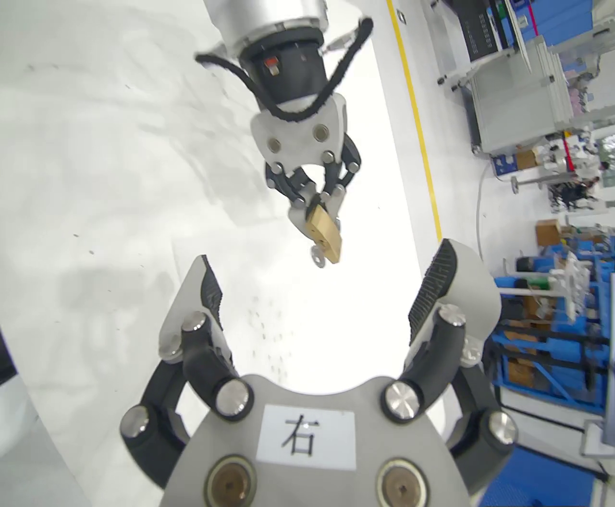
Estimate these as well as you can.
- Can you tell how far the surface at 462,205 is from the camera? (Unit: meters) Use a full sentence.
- The z-distance from the camera to the surface at 462,205 is 2.408 m.
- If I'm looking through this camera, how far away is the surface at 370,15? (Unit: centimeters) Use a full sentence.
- From the viewpoint of this photo, the surface at 370,15 is 174.2 cm away.
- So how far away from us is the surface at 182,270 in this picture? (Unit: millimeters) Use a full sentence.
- The estimated depth of the surface at 182,270 from the camera is 249 mm.
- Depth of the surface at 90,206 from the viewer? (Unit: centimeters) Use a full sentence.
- Along the camera's viewing axis, the surface at 90,206 is 20.7 cm out.
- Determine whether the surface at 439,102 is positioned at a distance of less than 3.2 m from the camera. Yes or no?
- Yes
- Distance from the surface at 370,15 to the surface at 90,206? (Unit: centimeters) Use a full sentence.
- The vector from the surface at 90,206 to the surface at 370,15 has a length of 245.1 cm.
